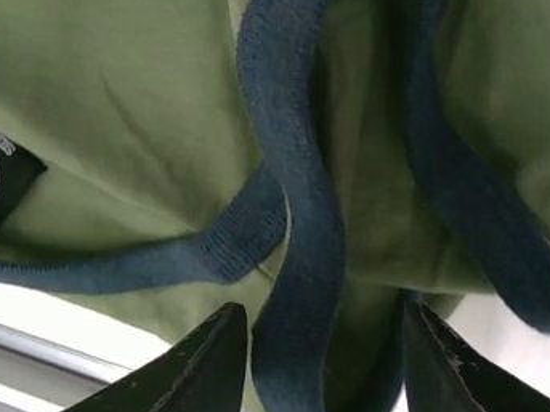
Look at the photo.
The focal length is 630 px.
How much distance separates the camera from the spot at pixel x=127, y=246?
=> 19.0 cm.
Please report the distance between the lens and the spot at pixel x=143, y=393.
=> 9.2 cm.
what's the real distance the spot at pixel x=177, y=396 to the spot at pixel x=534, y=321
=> 8.3 cm.
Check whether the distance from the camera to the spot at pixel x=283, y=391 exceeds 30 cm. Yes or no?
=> No.
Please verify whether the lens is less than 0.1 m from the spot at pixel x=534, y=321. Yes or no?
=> No.
